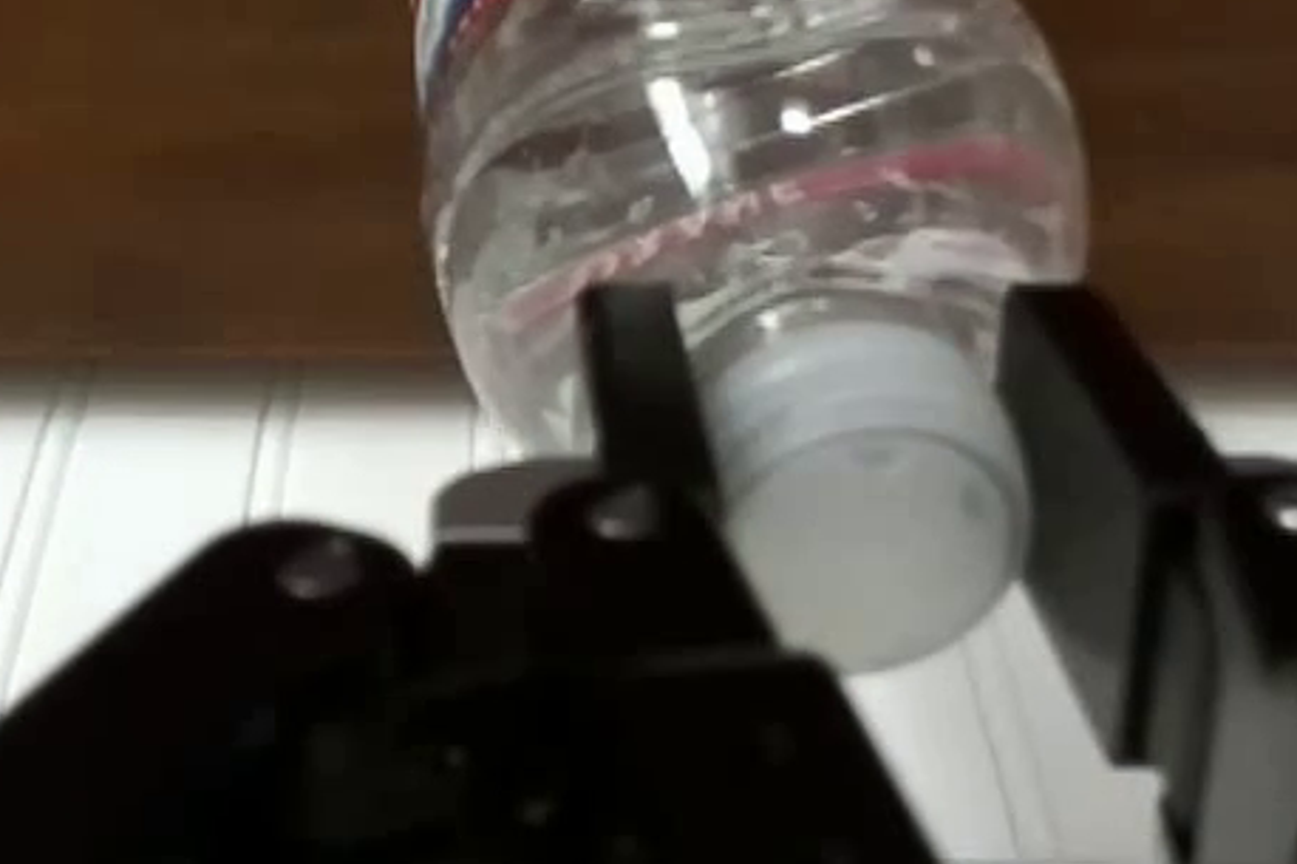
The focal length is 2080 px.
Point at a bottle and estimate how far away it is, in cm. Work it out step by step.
Pixel: (740, 83)
Edge pixels: (426, 133), (1064, 91)
Size in pixels = sqrt((1064 - 426)^2 + (133 - 91)^2) = 639 px
Physical size ≈ 6.2 cm
Distance = focal length * physical size / size in pixels = 2080 * 6.2 / 639 = 20.2 cm
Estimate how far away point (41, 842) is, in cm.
9.6
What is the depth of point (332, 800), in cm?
11.5
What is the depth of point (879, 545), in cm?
16.0
